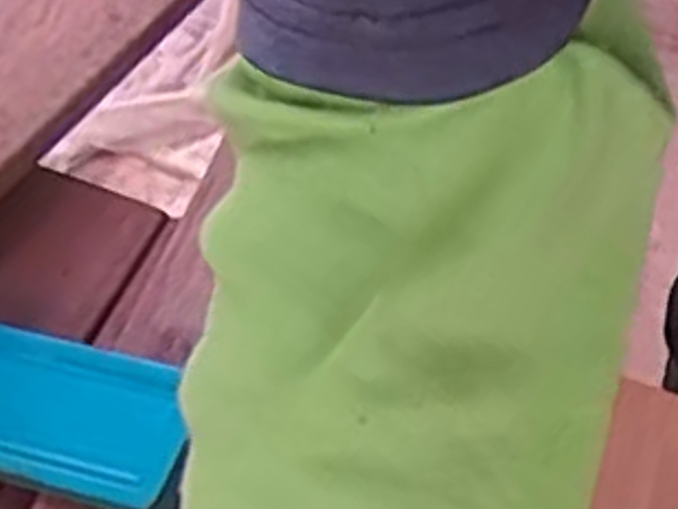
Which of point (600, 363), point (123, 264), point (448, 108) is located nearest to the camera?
point (448, 108)

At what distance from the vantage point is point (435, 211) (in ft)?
0.769

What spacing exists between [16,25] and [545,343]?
0.211 meters

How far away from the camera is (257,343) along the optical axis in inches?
9.65

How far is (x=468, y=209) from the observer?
0.761 feet

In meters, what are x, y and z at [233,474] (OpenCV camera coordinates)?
(-0.019, 0.041, 0.236)

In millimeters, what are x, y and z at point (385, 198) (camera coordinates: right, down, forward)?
(9, -11, 239)

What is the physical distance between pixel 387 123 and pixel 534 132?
2.7 centimetres

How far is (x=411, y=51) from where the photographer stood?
0.222 meters

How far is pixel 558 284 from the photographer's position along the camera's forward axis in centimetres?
25.1

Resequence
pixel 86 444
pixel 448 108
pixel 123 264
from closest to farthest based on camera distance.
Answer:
pixel 448 108, pixel 86 444, pixel 123 264

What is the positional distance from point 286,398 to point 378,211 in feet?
0.130

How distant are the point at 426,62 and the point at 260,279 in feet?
0.185

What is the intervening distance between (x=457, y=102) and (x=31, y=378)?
174 millimetres

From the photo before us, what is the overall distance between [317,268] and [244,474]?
4.2cm

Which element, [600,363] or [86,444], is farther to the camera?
[86,444]

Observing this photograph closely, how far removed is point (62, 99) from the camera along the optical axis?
14.88 inches

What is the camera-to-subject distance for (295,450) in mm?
230

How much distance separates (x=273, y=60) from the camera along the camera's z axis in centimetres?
24.0

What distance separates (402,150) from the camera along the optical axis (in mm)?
233

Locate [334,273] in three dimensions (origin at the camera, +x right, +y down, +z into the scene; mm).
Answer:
(-1, 4, 242)

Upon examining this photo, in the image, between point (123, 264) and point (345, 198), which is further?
point (123, 264)

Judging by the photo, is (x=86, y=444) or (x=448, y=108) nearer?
(x=448, y=108)
